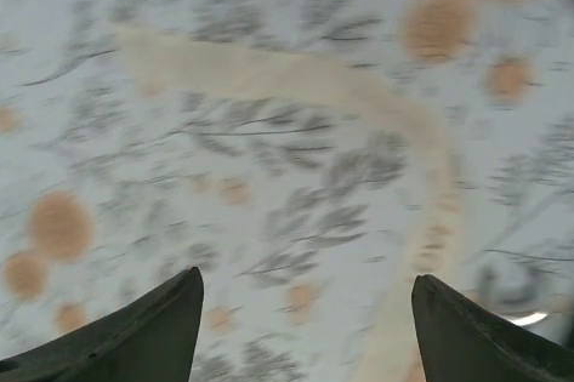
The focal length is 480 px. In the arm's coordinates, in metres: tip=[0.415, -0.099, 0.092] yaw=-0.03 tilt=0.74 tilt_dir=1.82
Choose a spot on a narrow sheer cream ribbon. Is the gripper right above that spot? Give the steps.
Narrow sheer cream ribbon: pixel (229, 72)
Going straight down, the gripper lands at: (351, 236)
Offset right in the picture ~ -0.059 m
Offset up in the picture ~ 0.077 m
Picture right, in the arm's axes = (cos(yaw), sin(yaw)) = (cos(-0.03), sin(-0.03)) = (1.000, -0.030)
Picture up, in the arm's axes = (-sin(yaw), cos(yaw)) = (0.030, 1.000)
Move = offset right * picture right + offset up * picture up = -0.059 * (1.000, -0.030) + 0.077 * (0.030, 1.000) = (-0.057, 0.079) m
New position = tip + move = (0.415, -0.099) + (-0.057, 0.079) = (0.358, -0.020) m
Length of the move = sqrt((-0.057)**2 + 0.079**2) = 0.097 m
Lined up (within 0.02 m)? 0.097 >= 0.02, so no
